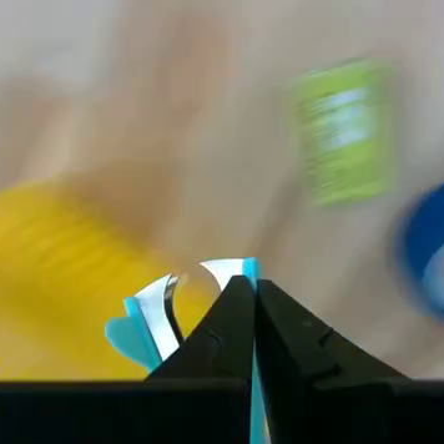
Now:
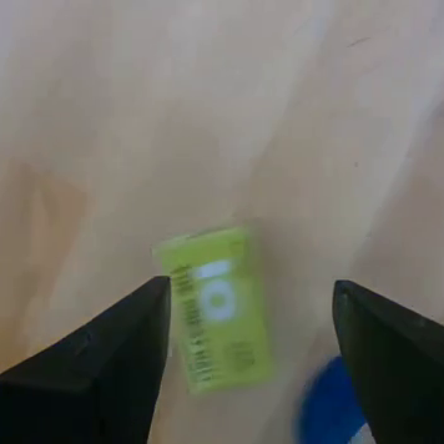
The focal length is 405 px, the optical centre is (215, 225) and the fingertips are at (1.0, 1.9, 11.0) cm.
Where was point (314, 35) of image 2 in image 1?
out of view
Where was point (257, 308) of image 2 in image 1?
[383, 131]
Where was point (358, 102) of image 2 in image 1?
out of view
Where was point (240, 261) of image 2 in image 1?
[370, 90]
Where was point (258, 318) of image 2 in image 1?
[383, 140]
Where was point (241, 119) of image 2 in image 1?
out of view
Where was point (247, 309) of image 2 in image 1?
[372, 132]
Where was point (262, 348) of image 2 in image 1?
[380, 166]
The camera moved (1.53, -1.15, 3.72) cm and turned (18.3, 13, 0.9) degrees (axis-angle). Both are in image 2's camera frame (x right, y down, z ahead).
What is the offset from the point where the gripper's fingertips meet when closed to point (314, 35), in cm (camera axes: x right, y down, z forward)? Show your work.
Same point in image 1: out of view, so can't triangulate
Depth by eye ≈ 13.8 cm
Right of the camera = (x - centre x) × depth / focal length = (314 - 215) × 13.8 / 405 = 3.4 cm
Down from the camera = (y - centre y) × depth / focal length = (35 - 225) × 13.8 / 405 = -6.5 cm
From the fingertips = (right, down, depth) - fingertips = (3.4, -6.5, 13.8) - (1.0, 1.9, 11.0) = (2.4, -8.4, 2.8) cm
If I closed now, would that point be between the fingertips? no
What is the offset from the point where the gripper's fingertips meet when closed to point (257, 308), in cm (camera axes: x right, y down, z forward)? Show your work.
Same point in image 1: (383, 131)
Lens distortion: small
With the camera's turn undone = (383, 131) rotated by (-18.3, -13, -0.9) degrees = (280, 263)
Parallax in y = 263 - 308 = -45 px
Pixels from centre = 263 - 225 = 38 px
Depth = (focal length × move down - pixels from centre × move ahead) / parallax = (405 × (-1.15) - 38 × 3.72) / (-45) = (-465.75 - 141.36) / (-45) = -607.11 / (-45) = 13.5 cm
Right of the camera = (x - centre x) × depth / focal length = (257 - 215) × 13.5 / 405 = 1.4 cm
Down from the camera = (y - centre y) × depth / focal length = (308 - 225) × 13.5 / 405 = 2.8 cm
From the fingertips = (right, down, depth) - fingertips = (1.4, 2.8, 13.5) - (1.0, 1.9, 11.0) = (0.4, 0.9, 2.5) cm
If I closed now, would that point be between the fingertips? no
